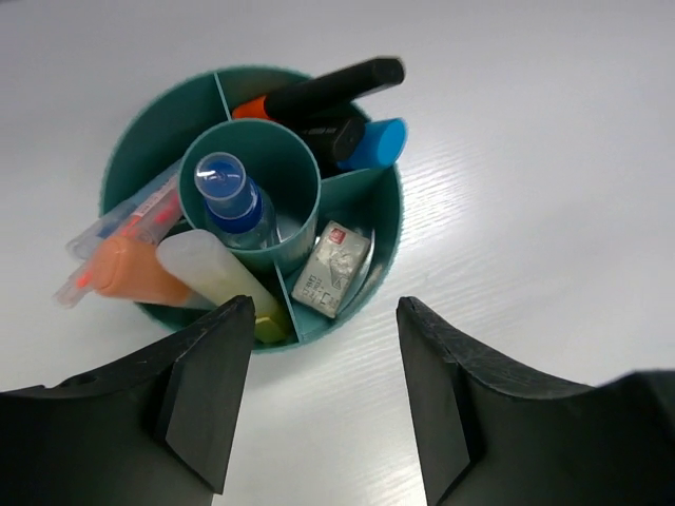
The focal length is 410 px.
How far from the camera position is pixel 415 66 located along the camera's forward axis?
1.079ft

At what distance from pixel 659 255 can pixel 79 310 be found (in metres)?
0.429

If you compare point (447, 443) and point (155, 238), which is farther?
point (155, 238)

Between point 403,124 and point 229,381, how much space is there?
0.138 metres

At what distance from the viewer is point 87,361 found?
0.884 ft

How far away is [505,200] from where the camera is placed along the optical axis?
316 millimetres

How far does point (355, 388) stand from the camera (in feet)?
0.927

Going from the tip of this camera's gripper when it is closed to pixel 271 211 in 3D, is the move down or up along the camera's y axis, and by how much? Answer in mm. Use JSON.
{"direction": "up", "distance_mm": 38}

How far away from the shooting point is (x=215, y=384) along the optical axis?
105mm

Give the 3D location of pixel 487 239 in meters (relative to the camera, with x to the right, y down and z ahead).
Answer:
(0.111, -0.014, 0.309)

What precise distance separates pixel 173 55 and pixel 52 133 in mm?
105

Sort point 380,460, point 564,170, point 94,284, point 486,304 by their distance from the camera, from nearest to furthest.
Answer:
point 94,284 → point 380,460 → point 486,304 → point 564,170

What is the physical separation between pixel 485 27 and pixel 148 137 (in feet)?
0.940

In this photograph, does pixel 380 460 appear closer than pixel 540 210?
Yes

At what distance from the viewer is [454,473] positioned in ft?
0.256

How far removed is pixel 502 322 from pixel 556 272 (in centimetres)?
5.8

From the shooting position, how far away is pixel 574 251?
314 millimetres

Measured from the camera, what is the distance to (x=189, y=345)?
3.78 inches

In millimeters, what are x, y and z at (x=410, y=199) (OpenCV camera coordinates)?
(53, -44, 309)

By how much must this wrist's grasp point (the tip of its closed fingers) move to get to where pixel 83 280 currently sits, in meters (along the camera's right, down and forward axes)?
(-0.090, -0.008, 0.003)

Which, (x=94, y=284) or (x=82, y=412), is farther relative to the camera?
(x=94, y=284)

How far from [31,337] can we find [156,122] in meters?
0.173

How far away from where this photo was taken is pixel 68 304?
0.154 meters

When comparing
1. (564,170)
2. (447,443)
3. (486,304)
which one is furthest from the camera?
(564,170)

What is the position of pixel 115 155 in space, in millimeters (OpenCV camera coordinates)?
(-109, -50, 199)

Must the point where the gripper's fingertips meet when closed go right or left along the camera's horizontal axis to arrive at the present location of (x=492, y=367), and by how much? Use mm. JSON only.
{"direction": "right", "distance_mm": 36}

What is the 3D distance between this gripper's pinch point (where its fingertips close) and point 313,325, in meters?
0.110
